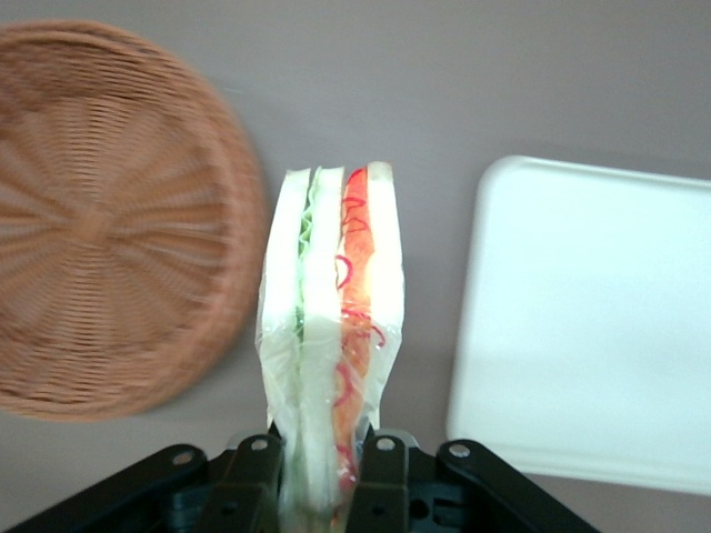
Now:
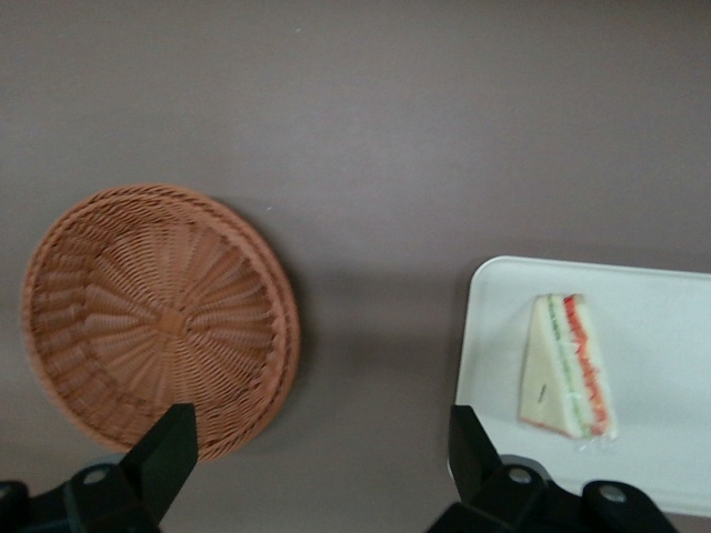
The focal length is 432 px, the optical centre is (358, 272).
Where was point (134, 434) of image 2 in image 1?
[25, 381]
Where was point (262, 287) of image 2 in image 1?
[220, 184]
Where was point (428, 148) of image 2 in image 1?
[435, 29]
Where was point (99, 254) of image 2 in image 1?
out of view
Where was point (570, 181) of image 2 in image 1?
[601, 78]
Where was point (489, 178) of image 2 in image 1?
[507, 69]
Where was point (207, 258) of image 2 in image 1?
[149, 144]
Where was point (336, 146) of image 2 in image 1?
[324, 19]
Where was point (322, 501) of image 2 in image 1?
hidden
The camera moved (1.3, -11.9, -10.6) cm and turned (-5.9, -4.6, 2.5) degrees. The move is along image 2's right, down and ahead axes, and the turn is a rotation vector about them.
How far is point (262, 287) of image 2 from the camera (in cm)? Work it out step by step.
Match in image 1: (220, 184)
Lens distortion: small
Without the rotation = (220, 184) rotated by (5.9, 4.6, -2.5) degrees = (250, 145)
Parallax in y = 145 − 287 = -142 px
Pixels from centre = 145 − 272 = -127 px
Depth = (focal length × move down − pixels from centre × move ahead) ÷ parallax = (432 × (-11.9) − (-127) × (-10.6)) ÷ (-142) = (-5140.8 − 1346.2) ÷ (-142) = -6487 ÷ (-142) = 45.7 cm
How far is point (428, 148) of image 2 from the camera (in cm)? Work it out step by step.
Match in image 1: (435, 29)
Lens distortion: small
Without the rotation = (435, 29) rotated by (5.9, 4.6, -2.5) degrees = (465, -43)
Parallax in y = -43 − 148 = -191 px
Pixels from centre = -43 − 272 = -315 px
Depth = (focal length × move down − pixels from centre × move ahead) ÷ parallax = (432 × (-11.9) − (-315) × (-10.6)) ÷ (-191) = (-5140.8 − 3339) ÷ (-191) = -8479.8 ÷ (-191) = 44.4 cm
